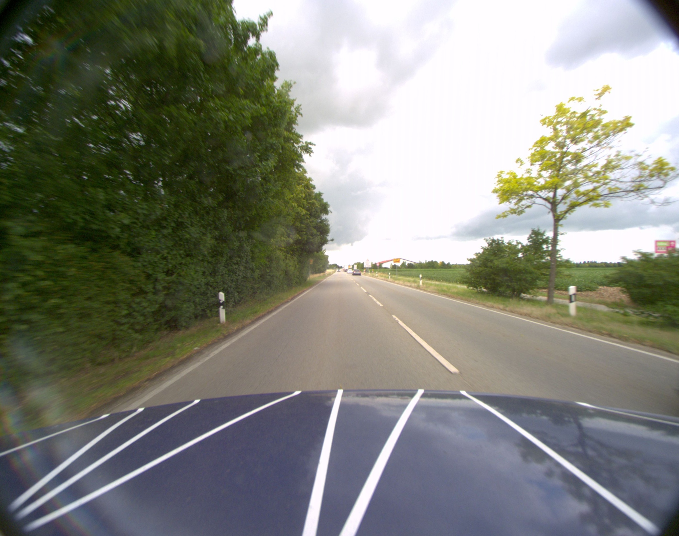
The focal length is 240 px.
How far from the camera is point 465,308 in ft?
32.9

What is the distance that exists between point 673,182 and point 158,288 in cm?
1349

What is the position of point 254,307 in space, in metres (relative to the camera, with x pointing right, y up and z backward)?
(-3.89, -1.65, -10.78)

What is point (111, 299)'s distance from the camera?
4.20m

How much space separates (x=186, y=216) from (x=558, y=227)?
11778mm

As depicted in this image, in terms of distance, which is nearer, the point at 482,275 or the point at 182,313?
the point at 182,313

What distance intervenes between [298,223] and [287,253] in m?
2.48

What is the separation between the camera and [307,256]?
22126 mm

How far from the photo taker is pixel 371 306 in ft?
34.2

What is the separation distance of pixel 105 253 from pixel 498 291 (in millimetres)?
14570

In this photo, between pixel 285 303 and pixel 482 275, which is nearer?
pixel 285 303

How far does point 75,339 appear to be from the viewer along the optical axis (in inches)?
146

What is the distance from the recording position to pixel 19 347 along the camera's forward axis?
10.4 feet

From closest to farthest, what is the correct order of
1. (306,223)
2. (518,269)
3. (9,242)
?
(9,242) < (518,269) < (306,223)

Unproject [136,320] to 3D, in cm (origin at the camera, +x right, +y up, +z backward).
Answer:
(-411, -100, -478)

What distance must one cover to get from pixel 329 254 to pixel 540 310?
206 ft

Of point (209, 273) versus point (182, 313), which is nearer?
point (182, 313)

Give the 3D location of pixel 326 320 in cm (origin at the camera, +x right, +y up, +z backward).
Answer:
(-46, -162, -766)

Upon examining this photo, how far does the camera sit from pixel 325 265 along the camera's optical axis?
57.5 metres

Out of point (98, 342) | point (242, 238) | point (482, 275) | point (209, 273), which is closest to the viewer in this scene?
point (98, 342)

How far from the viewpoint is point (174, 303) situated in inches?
225

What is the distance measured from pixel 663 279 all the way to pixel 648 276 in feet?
0.73

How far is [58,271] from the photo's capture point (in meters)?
3.41
